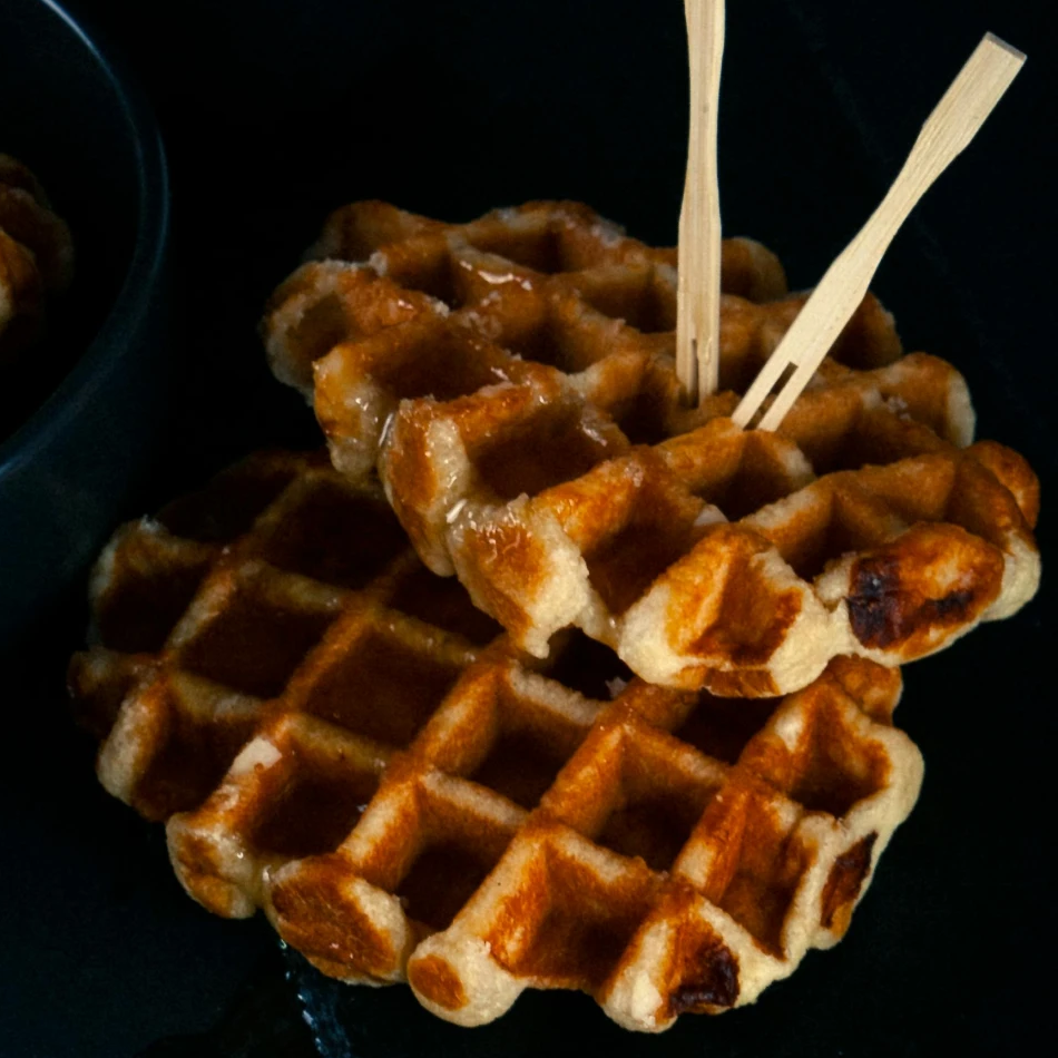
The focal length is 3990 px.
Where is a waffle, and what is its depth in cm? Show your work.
Pixel: (464, 767)
Edges: (96, 626), (858, 901)
Size in pixels = √((858 - 96)² + (901 - 626)²) = 810 px
Actual size ≈ 11.1 cm
Depth = focal length × actual size / size in pixels = 3990 × 11.1 / 810 = 54.7 cm
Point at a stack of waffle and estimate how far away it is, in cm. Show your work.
Pixel: (551, 628)
Edges: (104, 746), (1030, 487)
Size in pixels = √((1030 - 104)² + (746 - 487)²) = 962 px
Actual size ≈ 13.1 cm
Depth = focal length × actual size / size in pixels = 3990 × 13.1 / 962 = 54.3 cm
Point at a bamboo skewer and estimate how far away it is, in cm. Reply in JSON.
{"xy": [703, 145], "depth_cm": 52.3}
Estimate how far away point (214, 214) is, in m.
0.633
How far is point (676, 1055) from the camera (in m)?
0.537
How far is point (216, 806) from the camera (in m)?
0.542
